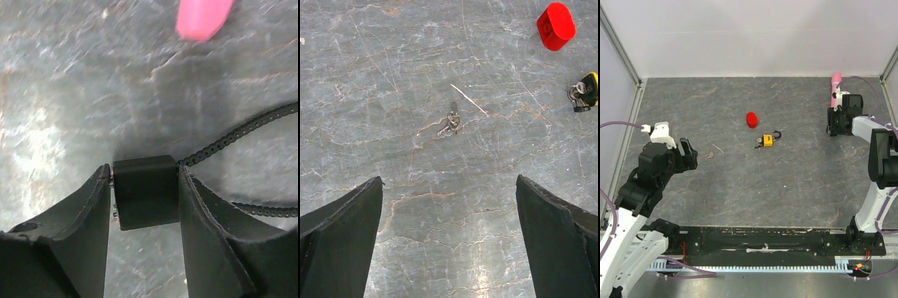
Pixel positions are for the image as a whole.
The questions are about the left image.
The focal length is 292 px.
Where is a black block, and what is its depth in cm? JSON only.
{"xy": [145, 191], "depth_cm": 14.5}
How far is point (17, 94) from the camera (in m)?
0.15
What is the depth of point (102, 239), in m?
0.11
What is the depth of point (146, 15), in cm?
14.3
